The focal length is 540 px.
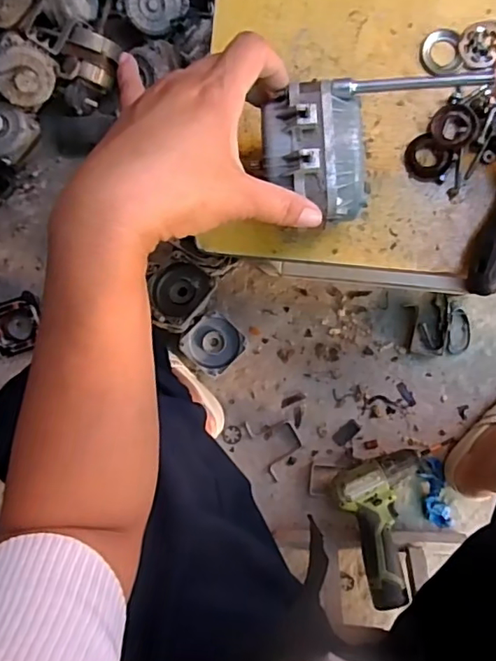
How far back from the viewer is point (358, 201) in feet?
1.11

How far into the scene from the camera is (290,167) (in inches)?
12.78

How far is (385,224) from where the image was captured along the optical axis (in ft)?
1.31

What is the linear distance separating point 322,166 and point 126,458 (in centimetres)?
20.5

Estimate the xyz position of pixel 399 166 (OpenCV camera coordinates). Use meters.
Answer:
(0.114, -0.123, 0.397)

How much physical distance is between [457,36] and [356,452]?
1.973 feet

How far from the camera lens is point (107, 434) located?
301 mm

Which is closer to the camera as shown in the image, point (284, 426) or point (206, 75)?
point (206, 75)

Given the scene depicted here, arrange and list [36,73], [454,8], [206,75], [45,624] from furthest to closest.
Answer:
1. [36,73]
2. [454,8]
3. [206,75]
4. [45,624]

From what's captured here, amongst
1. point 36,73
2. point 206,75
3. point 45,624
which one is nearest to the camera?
point 45,624

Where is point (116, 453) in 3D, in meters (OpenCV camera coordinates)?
(-0.072, 0.068, 0.307)

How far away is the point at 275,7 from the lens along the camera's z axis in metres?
0.41

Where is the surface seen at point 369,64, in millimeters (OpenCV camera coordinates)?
(91, -197, 396)

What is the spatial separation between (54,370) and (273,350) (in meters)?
0.58

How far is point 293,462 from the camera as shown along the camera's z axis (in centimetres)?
84.3

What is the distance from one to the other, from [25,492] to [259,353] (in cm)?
56.8

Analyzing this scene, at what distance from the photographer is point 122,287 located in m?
0.27

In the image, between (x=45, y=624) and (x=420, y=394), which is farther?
(x=420, y=394)

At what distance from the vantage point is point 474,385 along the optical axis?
811 millimetres

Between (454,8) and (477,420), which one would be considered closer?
(454,8)

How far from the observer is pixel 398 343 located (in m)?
0.82

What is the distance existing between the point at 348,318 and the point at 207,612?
1.671 ft

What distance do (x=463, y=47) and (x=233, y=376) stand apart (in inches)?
22.66
